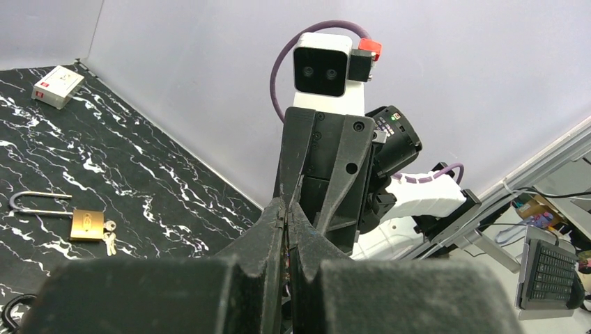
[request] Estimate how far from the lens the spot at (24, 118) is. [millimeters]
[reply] 579mm
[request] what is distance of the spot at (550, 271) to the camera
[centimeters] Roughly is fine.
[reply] 66cm
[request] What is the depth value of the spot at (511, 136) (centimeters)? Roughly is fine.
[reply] 66cm
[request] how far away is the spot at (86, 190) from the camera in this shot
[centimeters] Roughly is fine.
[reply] 55cm
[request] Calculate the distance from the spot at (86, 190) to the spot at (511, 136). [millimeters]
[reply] 879mm
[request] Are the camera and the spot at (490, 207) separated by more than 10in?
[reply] yes
